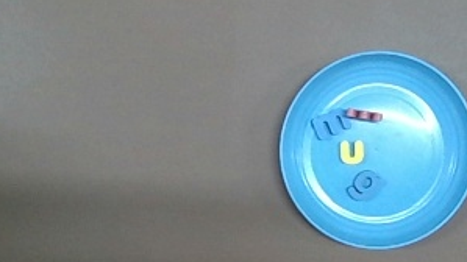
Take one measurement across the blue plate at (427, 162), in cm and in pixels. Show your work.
True span ≈ 19.7 cm
Edge pixels: (378, 52), (378, 248)
Span in pixels = 248 - 52 = 196 px
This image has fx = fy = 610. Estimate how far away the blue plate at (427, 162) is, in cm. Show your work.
Distance = focal length × true span / span in pixels = 610 × 19.7 / 196 = 61.3 cm
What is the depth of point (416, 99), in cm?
61.2
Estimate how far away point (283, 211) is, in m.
0.64
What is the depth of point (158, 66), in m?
0.62
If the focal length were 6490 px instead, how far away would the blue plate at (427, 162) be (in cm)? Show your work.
Distance = focal length × true span / span in pixels = 6490 × 19.7 / 196 = 652.3 cm
